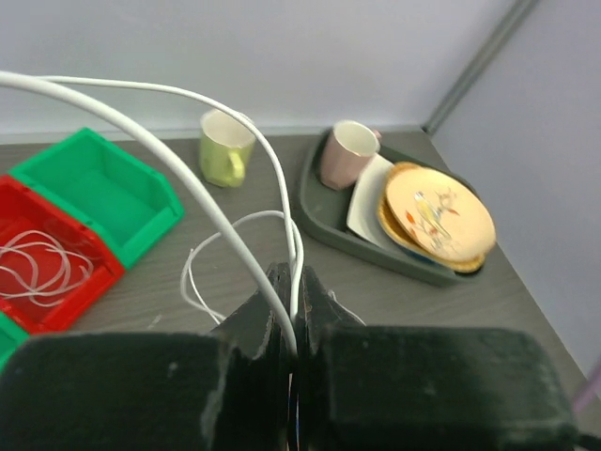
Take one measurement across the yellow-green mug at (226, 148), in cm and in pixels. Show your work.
Real span: about 7.8 cm
Endpoints: (200, 147), (252, 150)
Span in the image = sqrt((252 - 200)^2 + (150 - 147)^2) = 52 px
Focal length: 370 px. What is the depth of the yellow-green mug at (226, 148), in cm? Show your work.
Depth = focal length * real span / span in the image = 370 * 7.8 / 52 = 55.5 cm
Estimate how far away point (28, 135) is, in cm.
58.7
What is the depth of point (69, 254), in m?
0.490
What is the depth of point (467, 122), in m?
0.849
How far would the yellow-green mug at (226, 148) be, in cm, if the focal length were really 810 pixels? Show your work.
Depth = focal length * real span / span in the image = 810 * 7.8 / 52 = 121.5 cm
